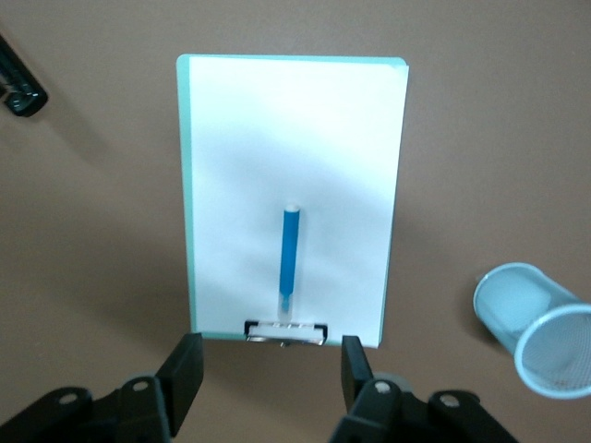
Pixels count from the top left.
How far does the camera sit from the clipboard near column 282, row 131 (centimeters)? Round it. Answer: 36 cm.
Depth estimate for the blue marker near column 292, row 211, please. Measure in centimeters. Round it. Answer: 37 cm.
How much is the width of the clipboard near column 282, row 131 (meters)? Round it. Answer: 0.22 m.
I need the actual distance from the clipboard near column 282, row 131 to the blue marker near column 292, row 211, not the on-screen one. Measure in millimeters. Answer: 82 mm.
